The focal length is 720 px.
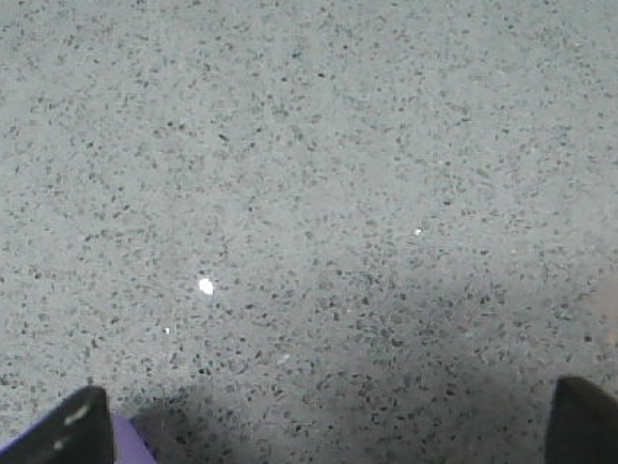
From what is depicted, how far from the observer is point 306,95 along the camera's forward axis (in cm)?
30.1

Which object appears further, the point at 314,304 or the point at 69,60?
the point at 69,60

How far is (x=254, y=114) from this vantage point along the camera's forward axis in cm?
29.8

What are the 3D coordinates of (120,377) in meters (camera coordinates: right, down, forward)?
(-0.068, 0.052, 0.260)

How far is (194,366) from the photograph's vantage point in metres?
0.26

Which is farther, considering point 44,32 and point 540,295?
point 44,32

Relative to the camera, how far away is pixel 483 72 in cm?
30.5

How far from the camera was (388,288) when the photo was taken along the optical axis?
27.1cm

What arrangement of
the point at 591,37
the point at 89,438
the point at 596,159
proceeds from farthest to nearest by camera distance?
the point at 591,37, the point at 596,159, the point at 89,438

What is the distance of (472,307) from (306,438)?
0.08m

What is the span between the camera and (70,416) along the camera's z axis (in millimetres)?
92

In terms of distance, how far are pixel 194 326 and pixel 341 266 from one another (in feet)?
0.20

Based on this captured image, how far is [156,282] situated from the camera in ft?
0.89

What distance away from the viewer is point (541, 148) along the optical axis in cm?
29.2

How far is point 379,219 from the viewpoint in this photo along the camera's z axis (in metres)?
0.28

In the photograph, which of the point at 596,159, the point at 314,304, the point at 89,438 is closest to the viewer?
the point at 89,438

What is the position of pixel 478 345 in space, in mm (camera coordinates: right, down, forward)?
(63, 42, 264)

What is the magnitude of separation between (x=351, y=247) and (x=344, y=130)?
5.1 centimetres

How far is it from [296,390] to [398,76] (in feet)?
0.45

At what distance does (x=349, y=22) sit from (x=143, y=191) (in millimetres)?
115

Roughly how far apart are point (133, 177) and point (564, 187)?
0.17 metres

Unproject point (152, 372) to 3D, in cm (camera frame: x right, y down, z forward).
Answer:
(-5.6, 5.1, 26.1)

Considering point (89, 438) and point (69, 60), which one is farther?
point (69, 60)
